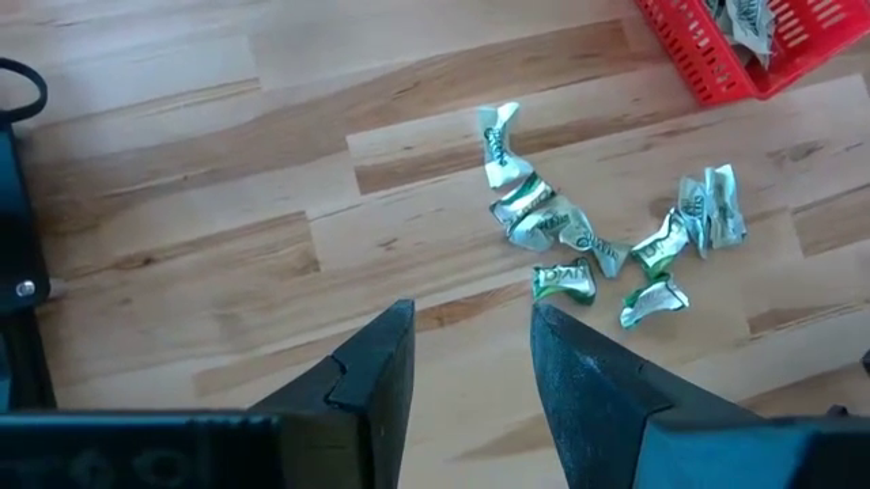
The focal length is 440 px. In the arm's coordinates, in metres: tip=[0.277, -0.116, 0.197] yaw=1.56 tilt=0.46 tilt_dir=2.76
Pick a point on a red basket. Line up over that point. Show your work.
Red basket: pixel (820, 25)
Where the gripper would land: (404, 298)
Offset right in the image ≈ 0.307 m
Offset up in the image ≈ 0.201 m
Image right, in the arm's axes = (cos(yaw), sin(yaw)) = (cos(1.56), sin(1.56)) = (0.011, 1.000)
Image up, in the arm's axes = (-sin(yaw), cos(yaw)) = (-1.000, 0.011)
Move = offset right × image right + offset up × image up = 0.307 × (0.011, 1.000) + 0.201 × (-1.000, 0.011) = (-0.198, 0.309) m
New position = tip + move = (0.277, -0.116) + (-0.198, 0.309) = (0.079, 0.193) m
Distance to move = √((-0.198)² + 0.309²) = 0.367 m
Lined up before the move (within 0.02 m)? 0.367 ≥ 0.02, so no
